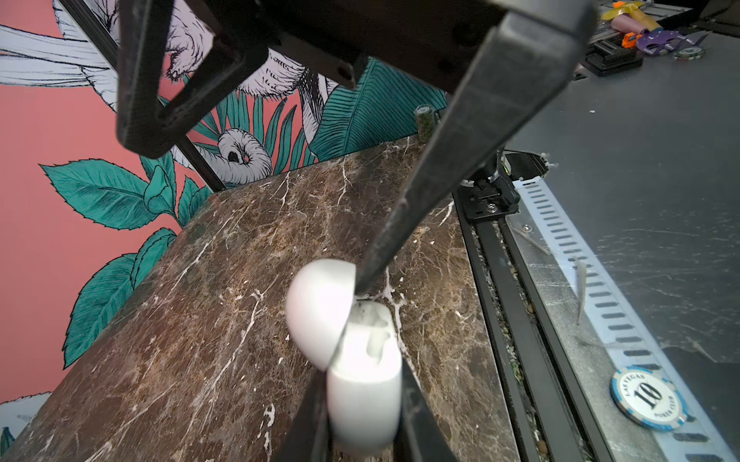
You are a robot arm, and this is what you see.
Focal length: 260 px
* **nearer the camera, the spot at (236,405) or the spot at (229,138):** The spot at (236,405).
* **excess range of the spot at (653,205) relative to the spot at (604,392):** 9.5 cm.
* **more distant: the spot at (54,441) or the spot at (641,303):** The spot at (54,441).
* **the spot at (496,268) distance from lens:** 33.0 cm.
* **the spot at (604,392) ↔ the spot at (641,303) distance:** 9.5 cm.
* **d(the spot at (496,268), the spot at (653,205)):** 19.5 cm.
